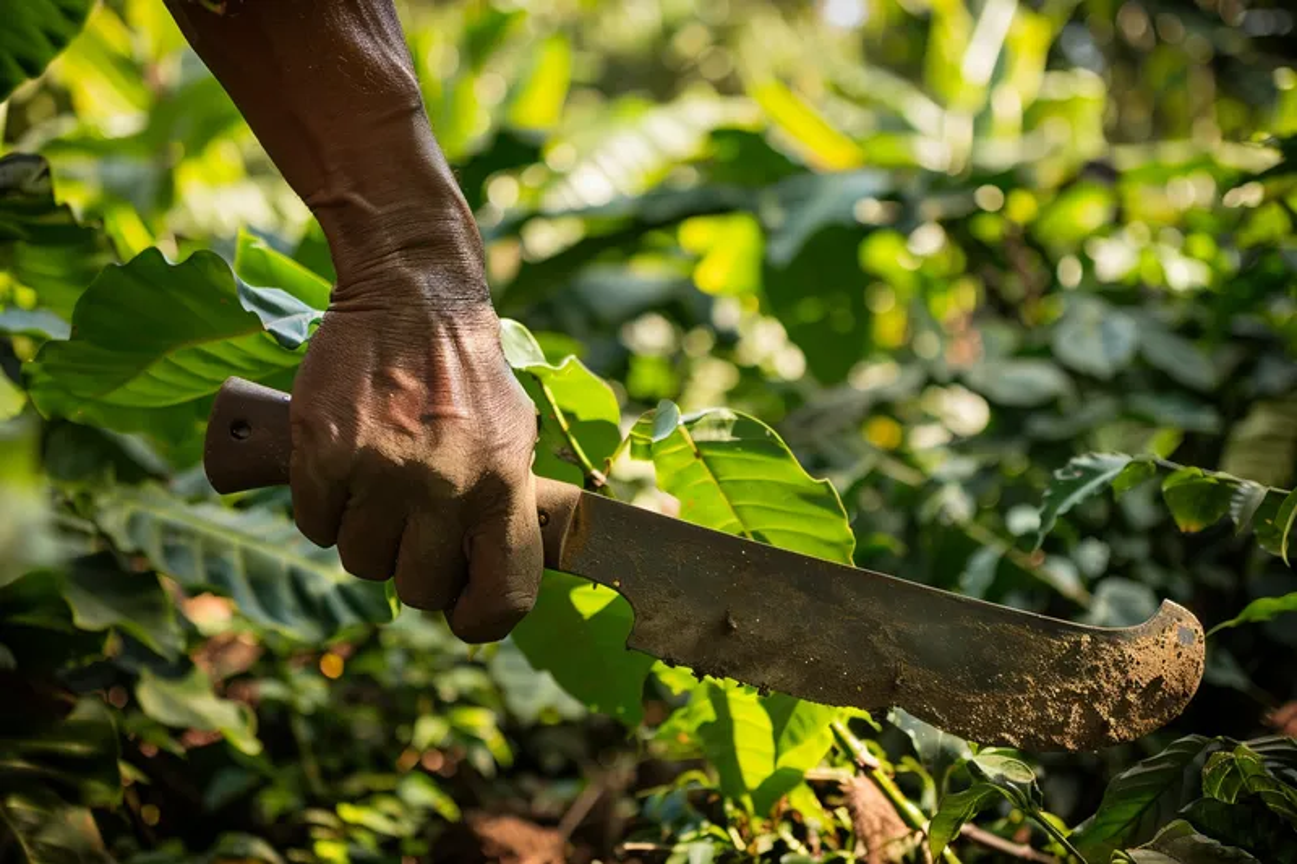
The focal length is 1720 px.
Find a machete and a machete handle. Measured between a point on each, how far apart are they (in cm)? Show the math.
Machete: at (813, 613), depth: about 69.4 cm
Machete handle: at (271, 446), depth: about 65.6 cm
Difference across the image: about 22.1 cm
Depth difference = 69.4 - 65.6 = 3.8 cm
Straight-line distance = sqrt(difference across the image^2 + depth difference^2) = sqrt(22.1^2 + 3.8^2) = 22.4 cm
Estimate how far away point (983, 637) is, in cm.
69.1
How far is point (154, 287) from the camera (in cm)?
73.6
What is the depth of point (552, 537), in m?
0.686
